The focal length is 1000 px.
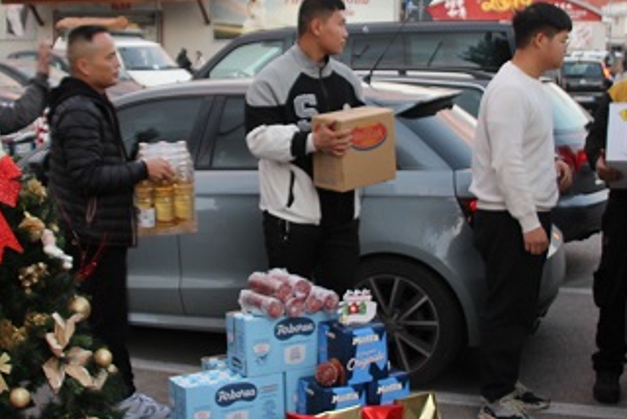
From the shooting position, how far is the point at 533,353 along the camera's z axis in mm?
6027

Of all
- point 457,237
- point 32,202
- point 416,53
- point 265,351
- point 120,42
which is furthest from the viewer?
point 120,42

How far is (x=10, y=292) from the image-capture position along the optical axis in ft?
11.3

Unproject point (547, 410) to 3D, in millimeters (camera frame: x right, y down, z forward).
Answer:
(1162, 995, 5067)

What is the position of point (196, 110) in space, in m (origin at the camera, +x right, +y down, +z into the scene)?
(-0.68, -0.58, 5.76)

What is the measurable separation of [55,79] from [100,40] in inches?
439

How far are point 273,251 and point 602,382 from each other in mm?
1845

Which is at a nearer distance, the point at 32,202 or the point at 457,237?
the point at 32,202

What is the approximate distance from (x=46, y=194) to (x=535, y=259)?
7.46ft

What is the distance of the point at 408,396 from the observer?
433 cm

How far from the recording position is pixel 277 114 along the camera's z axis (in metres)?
4.67

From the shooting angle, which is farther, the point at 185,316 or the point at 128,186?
the point at 185,316

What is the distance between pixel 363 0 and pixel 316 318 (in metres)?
25.9

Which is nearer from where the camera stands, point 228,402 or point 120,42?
point 228,402

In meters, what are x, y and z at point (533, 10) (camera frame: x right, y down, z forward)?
(1.02, -0.92, 4.59)

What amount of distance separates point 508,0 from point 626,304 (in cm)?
1666

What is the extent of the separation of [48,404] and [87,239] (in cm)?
110

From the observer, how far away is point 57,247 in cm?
357

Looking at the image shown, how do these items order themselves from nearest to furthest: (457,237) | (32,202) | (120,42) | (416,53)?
1. (32,202)
2. (457,237)
3. (416,53)
4. (120,42)

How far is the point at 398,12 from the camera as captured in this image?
29.5 m

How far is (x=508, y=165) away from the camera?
444cm

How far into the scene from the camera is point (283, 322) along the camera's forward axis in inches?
165

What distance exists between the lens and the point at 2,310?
11.2 ft
